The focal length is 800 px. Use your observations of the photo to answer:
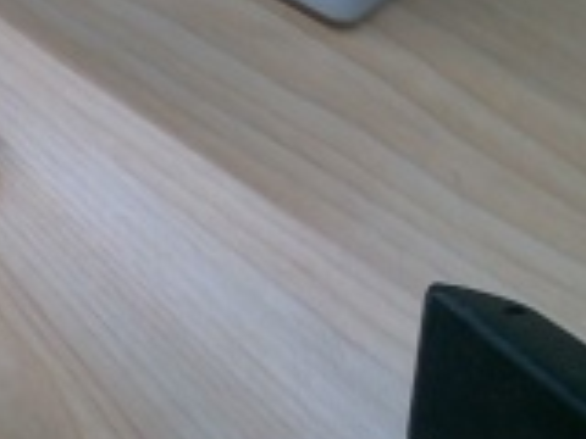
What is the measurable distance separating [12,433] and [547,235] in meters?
0.115

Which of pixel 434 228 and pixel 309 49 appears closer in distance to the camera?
pixel 434 228

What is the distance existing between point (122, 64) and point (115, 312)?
0.223 feet

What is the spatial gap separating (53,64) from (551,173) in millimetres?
114

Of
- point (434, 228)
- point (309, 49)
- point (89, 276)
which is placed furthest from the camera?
point (309, 49)

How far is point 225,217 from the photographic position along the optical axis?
0.168m

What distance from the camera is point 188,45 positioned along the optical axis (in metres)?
0.196

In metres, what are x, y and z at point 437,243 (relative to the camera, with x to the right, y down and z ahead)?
(0.028, 0.005, 0.174)

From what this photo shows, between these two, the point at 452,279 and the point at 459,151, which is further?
the point at 459,151

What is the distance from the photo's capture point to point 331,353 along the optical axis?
15.4cm

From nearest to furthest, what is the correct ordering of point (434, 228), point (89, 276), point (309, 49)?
point (89, 276) < point (434, 228) < point (309, 49)

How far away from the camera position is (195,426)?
0.461ft

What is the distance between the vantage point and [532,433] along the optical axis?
0.273 ft

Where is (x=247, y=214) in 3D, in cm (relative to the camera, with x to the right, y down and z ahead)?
(-1.0, -0.1, 17.0)

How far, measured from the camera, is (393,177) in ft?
0.598

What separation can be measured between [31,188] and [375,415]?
0.083m

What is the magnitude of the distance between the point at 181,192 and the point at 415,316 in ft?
0.175

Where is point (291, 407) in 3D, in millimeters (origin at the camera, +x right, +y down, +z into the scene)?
(-1, 34, 146)

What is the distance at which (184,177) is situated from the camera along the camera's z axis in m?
0.173

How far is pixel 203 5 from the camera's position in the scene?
205mm

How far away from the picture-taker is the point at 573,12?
22.4 cm

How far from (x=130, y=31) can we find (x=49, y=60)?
0.071ft

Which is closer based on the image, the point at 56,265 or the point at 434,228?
the point at 56,265
